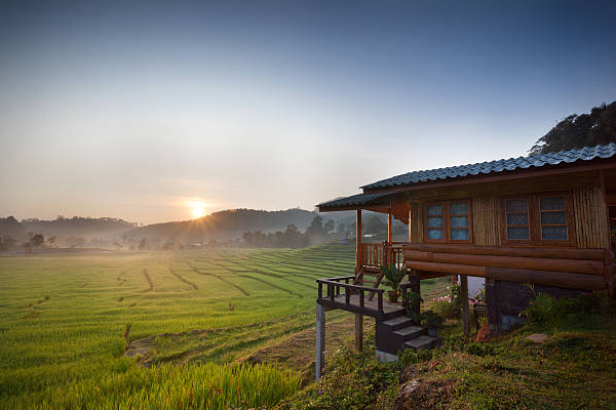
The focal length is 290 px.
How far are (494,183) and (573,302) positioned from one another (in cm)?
372

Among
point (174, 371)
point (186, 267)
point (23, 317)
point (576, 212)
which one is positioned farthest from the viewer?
point (186, 267)

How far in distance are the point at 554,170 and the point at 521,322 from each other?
4.37 metres

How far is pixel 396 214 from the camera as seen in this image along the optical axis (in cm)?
1423

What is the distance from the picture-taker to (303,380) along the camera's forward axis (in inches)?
409

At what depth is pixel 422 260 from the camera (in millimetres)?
10364

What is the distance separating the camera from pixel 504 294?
8661 millimetres

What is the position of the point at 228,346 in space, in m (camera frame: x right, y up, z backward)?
(-4.18, -7.48, -15.00)

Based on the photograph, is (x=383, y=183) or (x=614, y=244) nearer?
(x=383, y=183)

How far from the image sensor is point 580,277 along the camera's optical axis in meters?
7.45

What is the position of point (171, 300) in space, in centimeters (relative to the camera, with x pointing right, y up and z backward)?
(-1342, -949, -2814)

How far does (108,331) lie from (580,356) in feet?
74.4

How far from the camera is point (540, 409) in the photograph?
380 cm

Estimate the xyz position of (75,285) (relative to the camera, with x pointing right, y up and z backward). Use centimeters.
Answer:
(-3046, -1058, -3731)

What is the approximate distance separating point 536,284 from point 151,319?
924 inches

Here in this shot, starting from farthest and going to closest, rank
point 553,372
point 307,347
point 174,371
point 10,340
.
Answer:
point 10,340
point 307,347
point 174,371
point 553,372

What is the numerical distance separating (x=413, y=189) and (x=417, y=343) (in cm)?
479

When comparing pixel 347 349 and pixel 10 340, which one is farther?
pixel 10 340

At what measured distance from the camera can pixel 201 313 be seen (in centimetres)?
2281

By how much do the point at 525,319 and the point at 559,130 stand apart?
139 feet

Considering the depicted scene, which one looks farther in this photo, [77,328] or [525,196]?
[77,328]

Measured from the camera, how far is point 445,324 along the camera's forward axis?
1297 centimetres

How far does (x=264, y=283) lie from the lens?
126ft
